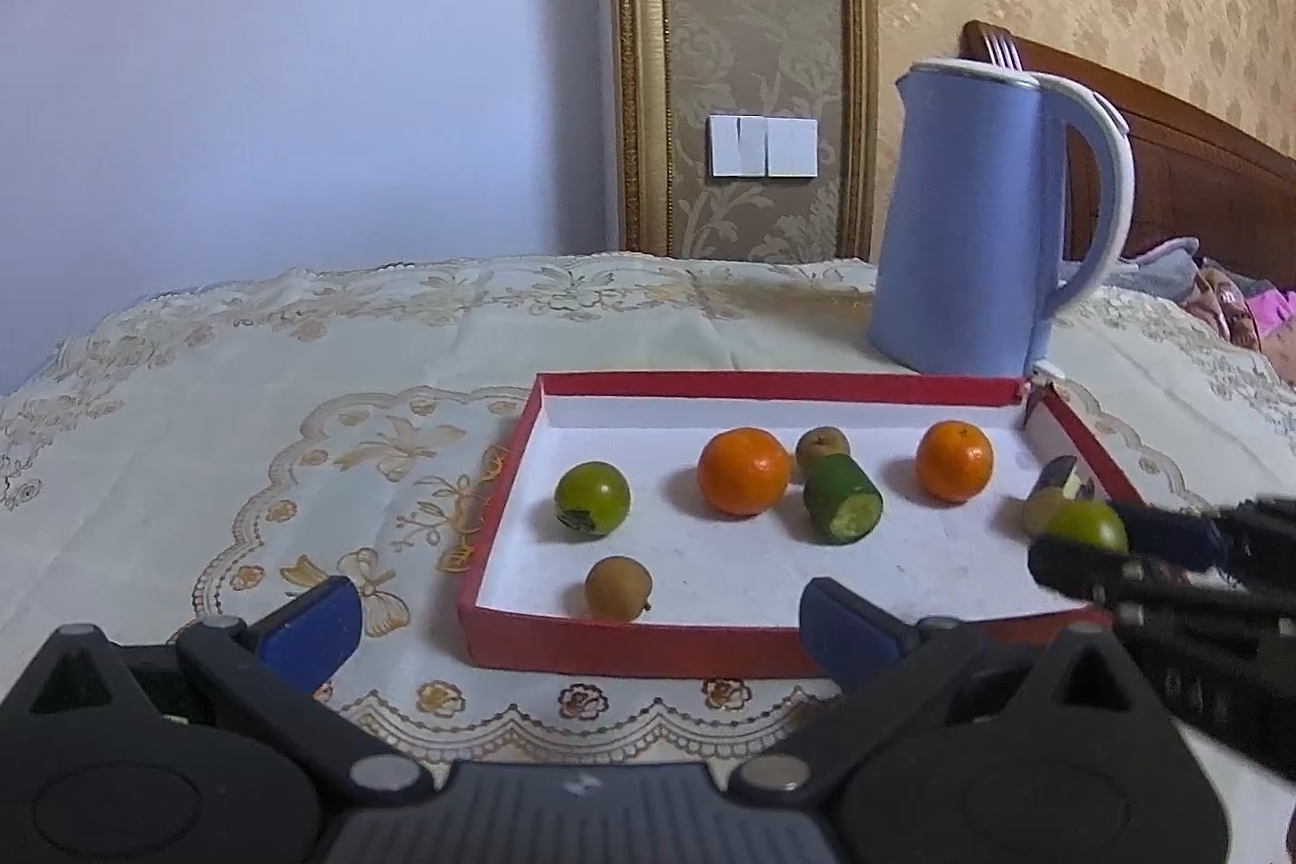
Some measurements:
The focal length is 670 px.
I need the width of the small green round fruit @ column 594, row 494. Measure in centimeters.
3 cm
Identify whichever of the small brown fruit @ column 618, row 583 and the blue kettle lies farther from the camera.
the blue kettle
